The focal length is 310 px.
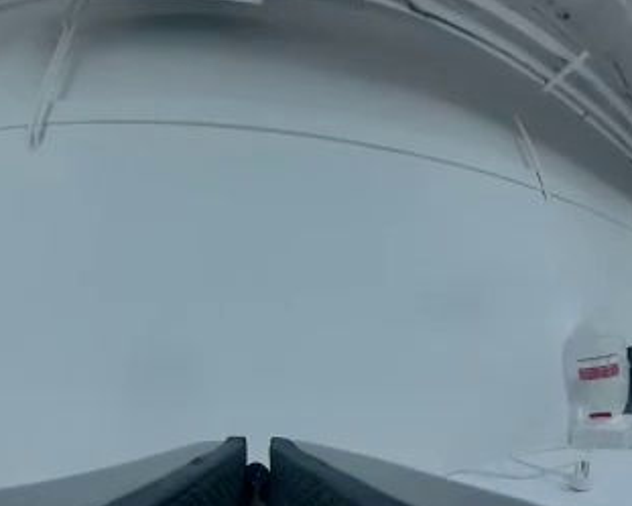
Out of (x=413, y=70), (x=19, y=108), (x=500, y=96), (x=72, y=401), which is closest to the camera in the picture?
(x=72, y=401)

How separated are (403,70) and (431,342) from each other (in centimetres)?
159.0

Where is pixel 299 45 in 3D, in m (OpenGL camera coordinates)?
(-0.053, 1.141, -1.552)

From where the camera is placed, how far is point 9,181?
2.458 feet

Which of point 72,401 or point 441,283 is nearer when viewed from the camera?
point 72,401

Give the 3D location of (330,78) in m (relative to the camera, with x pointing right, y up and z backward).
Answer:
(0.094, 0.893, -1.500)

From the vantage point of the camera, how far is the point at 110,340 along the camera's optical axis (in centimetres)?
70.8

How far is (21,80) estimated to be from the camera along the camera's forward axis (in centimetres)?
89.6

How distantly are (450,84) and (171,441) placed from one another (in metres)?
2.383

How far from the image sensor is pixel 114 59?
113.9cm

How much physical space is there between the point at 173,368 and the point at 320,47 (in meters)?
1.761

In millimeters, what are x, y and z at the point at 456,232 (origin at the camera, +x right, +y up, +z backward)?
(605, 94, -1312)

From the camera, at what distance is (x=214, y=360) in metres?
0.790

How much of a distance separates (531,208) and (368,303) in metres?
1.283

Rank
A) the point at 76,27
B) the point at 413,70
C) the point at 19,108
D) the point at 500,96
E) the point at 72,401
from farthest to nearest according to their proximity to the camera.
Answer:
the point at 500,96
the point at 413,70
the point at 76,27
the point at 19,108
the point at 72,401

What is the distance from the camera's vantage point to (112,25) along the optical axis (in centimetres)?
123.0

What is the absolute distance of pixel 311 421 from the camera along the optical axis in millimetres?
816

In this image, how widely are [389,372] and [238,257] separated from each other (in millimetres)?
614

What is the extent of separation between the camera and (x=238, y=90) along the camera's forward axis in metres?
1.267

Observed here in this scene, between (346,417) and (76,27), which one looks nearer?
(346,417)

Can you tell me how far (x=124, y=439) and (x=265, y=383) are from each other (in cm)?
42.6

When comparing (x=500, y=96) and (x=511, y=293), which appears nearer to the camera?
(x=511, y=293)

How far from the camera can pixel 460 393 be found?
102.5 centimetres
